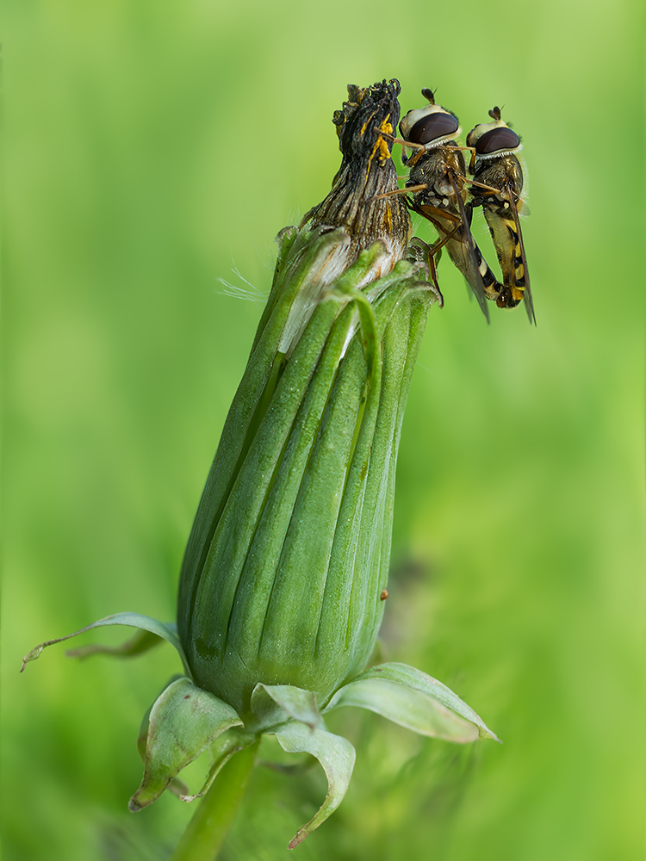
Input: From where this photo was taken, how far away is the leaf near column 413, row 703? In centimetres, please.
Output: I'd say 4.4 centimetres.
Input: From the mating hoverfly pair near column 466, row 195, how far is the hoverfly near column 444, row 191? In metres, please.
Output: About 0.002 metres apart.
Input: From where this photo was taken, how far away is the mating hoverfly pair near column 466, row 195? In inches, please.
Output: It's about 1.9 inches away.
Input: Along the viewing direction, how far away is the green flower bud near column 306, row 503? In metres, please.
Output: That's 0.042 metres.
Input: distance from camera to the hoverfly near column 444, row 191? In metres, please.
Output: The hoverfly near column 444, row 191 sits about 0.048 metres away.
